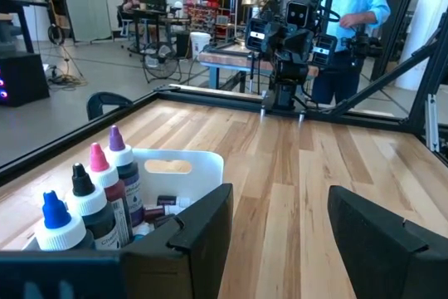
The small purple bottle at x=119, y=152 is located 9.1 inches from the end effector's fingertips.
